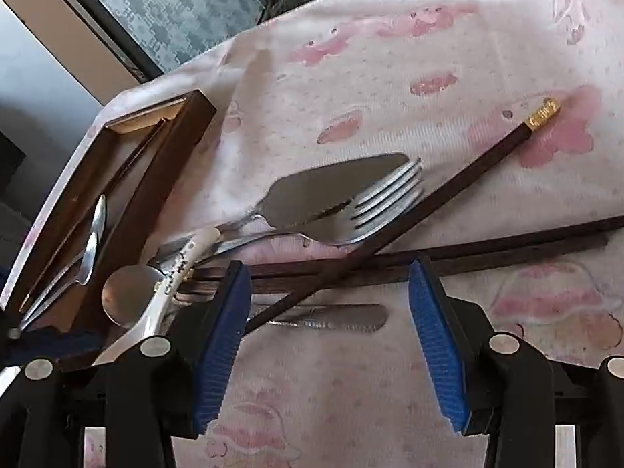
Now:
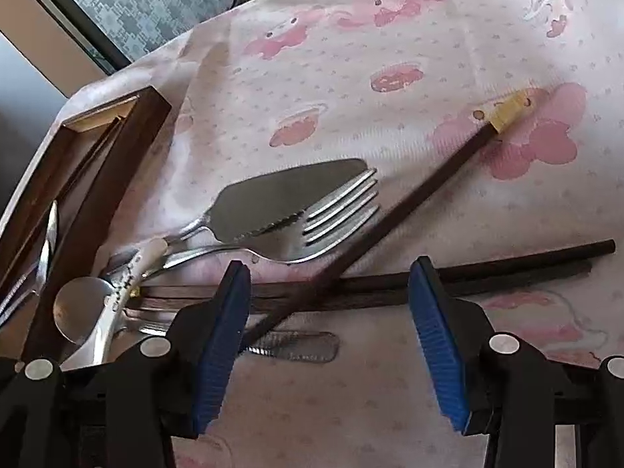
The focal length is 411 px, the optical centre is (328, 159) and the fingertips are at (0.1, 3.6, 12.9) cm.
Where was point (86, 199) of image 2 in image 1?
[136, 193]
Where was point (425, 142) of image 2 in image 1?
[461, 138]
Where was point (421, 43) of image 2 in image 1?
[456, 52]
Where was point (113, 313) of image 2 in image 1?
[166, 297]
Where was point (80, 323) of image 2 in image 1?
[129, 308]
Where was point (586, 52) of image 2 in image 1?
[601, 57]
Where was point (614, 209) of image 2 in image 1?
out of view
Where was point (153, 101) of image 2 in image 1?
[200, 104]
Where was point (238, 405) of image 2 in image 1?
[291, 375]
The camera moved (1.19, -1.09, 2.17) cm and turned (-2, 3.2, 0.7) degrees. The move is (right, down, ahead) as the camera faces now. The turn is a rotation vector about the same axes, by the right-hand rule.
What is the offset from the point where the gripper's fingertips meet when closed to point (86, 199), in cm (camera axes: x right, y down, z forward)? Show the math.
In image 1: (136, 193)
Lens distortion: too large to triangulate
Depth ~ 25.0 cm
Right of the camera ~ -16.9 cm
Down from the camera ~ 2.8 cm
Offset = (right, down, depth) - fingertips = (-16.9, 2.8, 25.0) - (0.1, 3.6, 12.9) = (-17.0, -0.8, 12.1) cm
Between the fingers? no
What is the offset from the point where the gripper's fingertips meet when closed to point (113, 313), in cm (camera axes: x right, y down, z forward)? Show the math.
In image 1: (166, 297)
Lens distortion: too large to triangulate
Depth ~ 18.9 cm
Right of the camera ~ -11.6 cm
Down from the camera ~ 8.3 cm
Offset = (right, down, depth) - fingertips = (-11.6, 8.3, 18.9) - (0.1, 3.6, 12.9) = (-11.7, 4.7, 6.0) cm
Between the fingers? no
